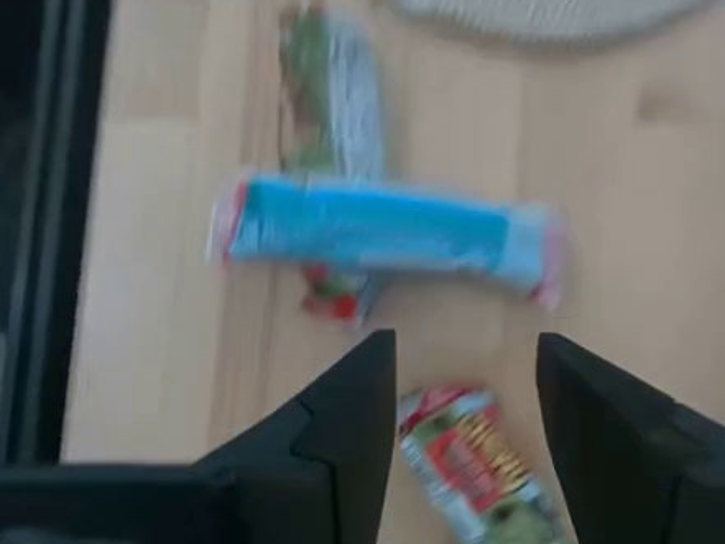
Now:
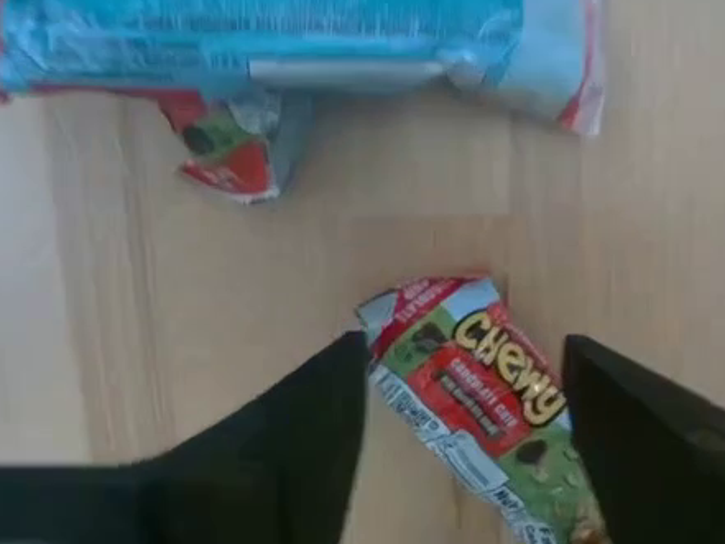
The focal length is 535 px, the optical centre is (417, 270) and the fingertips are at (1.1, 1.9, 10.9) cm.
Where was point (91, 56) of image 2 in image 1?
[280, 245]
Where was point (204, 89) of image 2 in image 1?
[331, 265]
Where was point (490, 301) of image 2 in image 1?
[482, 404]
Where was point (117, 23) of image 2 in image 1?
[297, 231]
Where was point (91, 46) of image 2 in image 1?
[281, 241]
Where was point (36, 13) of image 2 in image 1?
[259, 224]
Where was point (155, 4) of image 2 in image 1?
[315, 224]
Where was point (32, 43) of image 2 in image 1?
[253, 237]
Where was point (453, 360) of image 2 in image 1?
[454, 440]
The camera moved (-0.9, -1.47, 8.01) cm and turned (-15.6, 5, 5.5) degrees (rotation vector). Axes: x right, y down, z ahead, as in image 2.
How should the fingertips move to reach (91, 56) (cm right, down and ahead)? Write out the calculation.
Same point in image 1: (280, 245)
Lens distortion: small
With the camera's turn undone = (280, 245) rotated by (15.6, -5, -5.5) degrees = (211, 108)
Shift in x = 211 − 91 = 120 px
Pixels from centre = 211 − 417 = -206 px
Depth = (focal length × move right − pixels from centre × move ahead) / shift = (535 × (-0.9) − (-206) × 8.01) / 120 = (-481.5 − (-1650.06)) / 120 = 1168.56 / 120 = 9.7 cm
Right of the camera = (x − centre x) × depth / focal length = (91 − 417) × 9.7 / 535 = -5.9 cm
Down from the camera = (y − centre y) × depth / focal length = (56 − 270) × 9.7 / 535 = -3.9 cm
From the fingertips = (right, down, depth) − fingertips = (-5.9, -3.9, 9.7) − (1.1, 1.9, 10.9) = (-7.0, -5.8, -1.2) cm
Would the fingertips close on that exact spot? no
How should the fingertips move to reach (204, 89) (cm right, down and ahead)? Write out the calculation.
Same point in image 1: (331, 265)
Lens distortion: small
With the camera's turn undone = (331, 265) rotated by (15.6, -5, -5.5) degrees = (270, 125)
Shift in x = 270 − 204 = 66 px
Pixels from centre = 270 − 417 = -147 px
Depth = (focal length × move right − pixels from centre × move ahead) / shift = (535 × (-0.9) − (-147) × 8.01) / 66 = (-481.5 − (-1177.47)) / 66 = 695.97 / 66 = 10.5 cm
Right of the camera = (x − centre x) × depth / focal length = (204 − 417) × 10.5 / 535 = -4.2 cm
Down from the camera = (y − centre y) × depth / focal length = (89 − 270) × 10.5 / 535 = -3.6 cm
From the fingertips = (right, down, depth) − fingertips = (-4.2, -3.6, 10.5) − (1.1, 1.9, 10.9) = (-5.3, -5.5, -0.4) cm
Would the fingertips close on that exact spot? no
